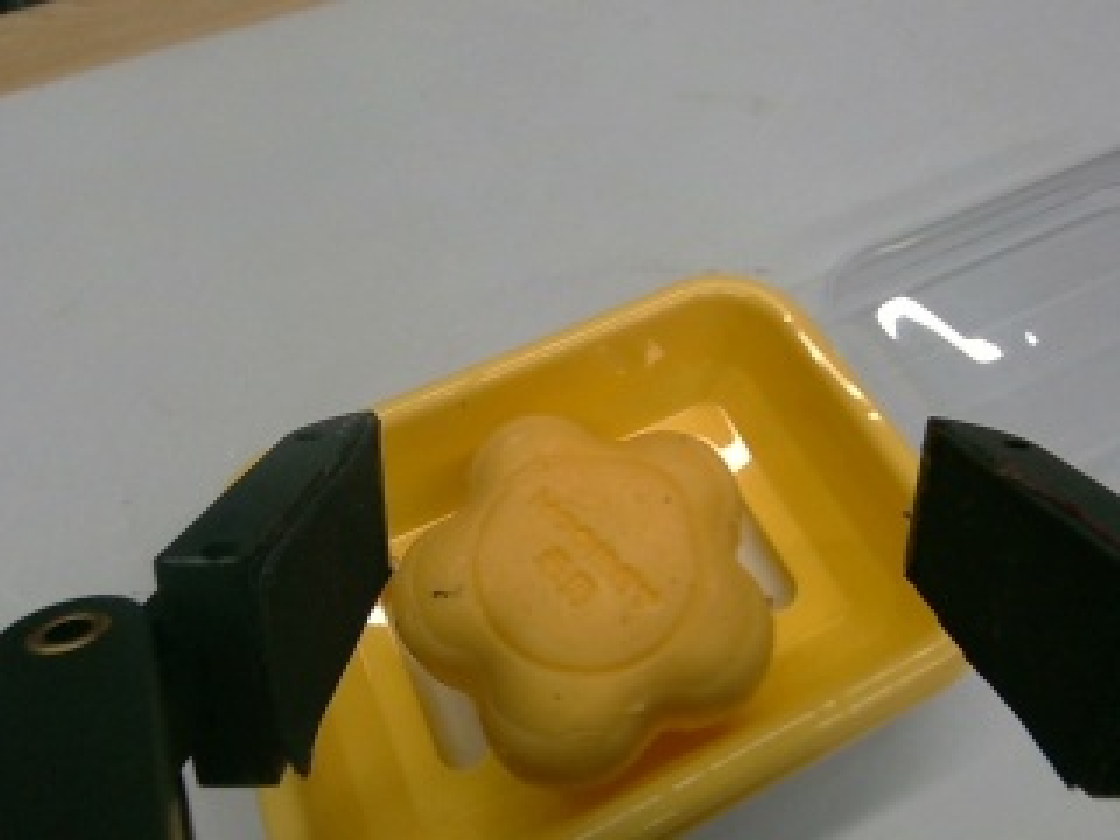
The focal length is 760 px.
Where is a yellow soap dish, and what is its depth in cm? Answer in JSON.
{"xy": [705, 362], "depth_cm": 17.5}
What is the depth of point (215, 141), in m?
0.243
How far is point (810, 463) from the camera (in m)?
0.163
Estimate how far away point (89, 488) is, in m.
0.185
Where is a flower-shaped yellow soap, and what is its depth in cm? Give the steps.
Position in the image: (575, 600)
Edge pixels: (480, 452), (705, 724)
Apparent size = √((705 - 480)² + (724 - 452)²) = 353 px
Physical size ≈ 6.0 cm
Depth = focal length × physical size / apparent size = 760 × 6.0 / 353 = 12.9 cm
